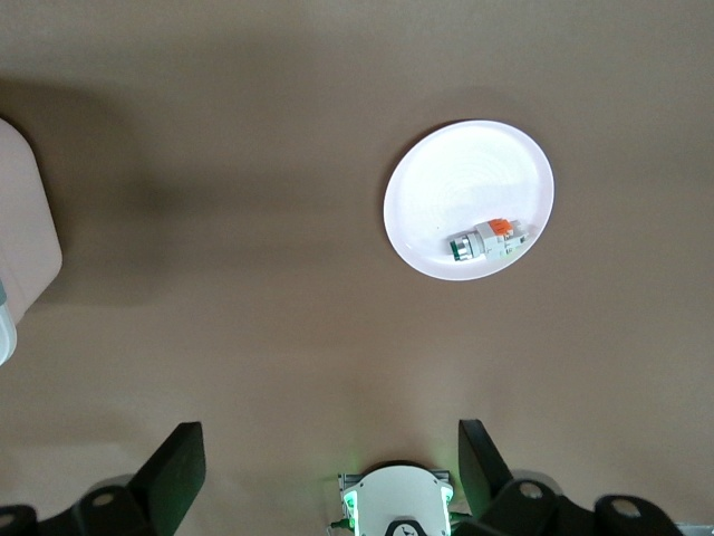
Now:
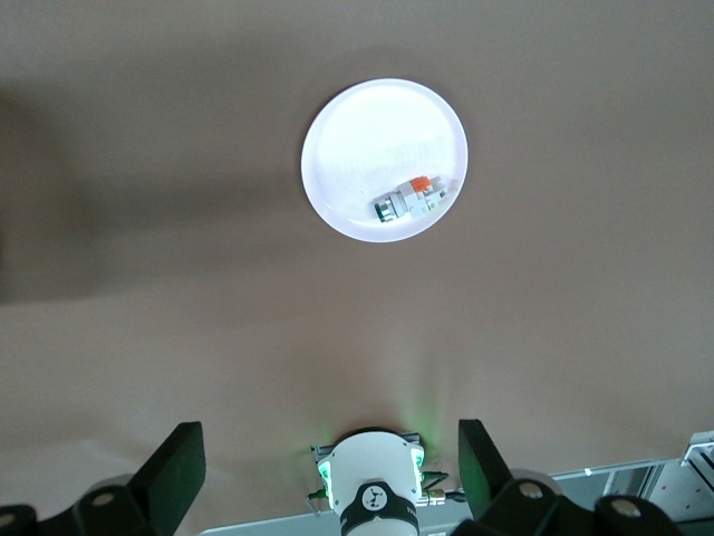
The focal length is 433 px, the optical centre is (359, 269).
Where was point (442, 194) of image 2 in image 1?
[522, 240]
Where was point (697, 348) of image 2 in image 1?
out of view
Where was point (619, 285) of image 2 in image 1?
[679, 345]
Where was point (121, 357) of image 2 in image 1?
[165, 366]
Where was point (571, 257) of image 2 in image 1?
[635, 313]
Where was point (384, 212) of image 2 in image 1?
[460, 251]
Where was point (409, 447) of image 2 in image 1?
[440, 485]
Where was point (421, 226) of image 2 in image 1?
[493, 268]
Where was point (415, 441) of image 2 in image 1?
[445, 479]
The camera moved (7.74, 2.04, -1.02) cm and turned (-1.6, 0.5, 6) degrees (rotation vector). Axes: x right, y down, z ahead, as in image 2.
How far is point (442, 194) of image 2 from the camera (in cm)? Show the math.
In image 1: (522, 240)
Lens distortion: small
With the camera's turn undone = (522, 240) rotated by (1.6, -0.5, -6) degrees = (514, 211)
Disparity in x = 514 - 442 = 72 px
Pixels from centre = 514 - 359 = 155 px
Depth = (focal length * move right - pixels from centre * move ahead) / disparity = (433 * 7.74 - 155 * (-1.02)) / 72 = (3351.42 - (-158.1)) / 72 = 3509.52 / 72 = 48.7 cm
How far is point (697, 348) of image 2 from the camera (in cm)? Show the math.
In image 1: out of view, so can't triangulate
Depth by eye ≈ 71.0 cm
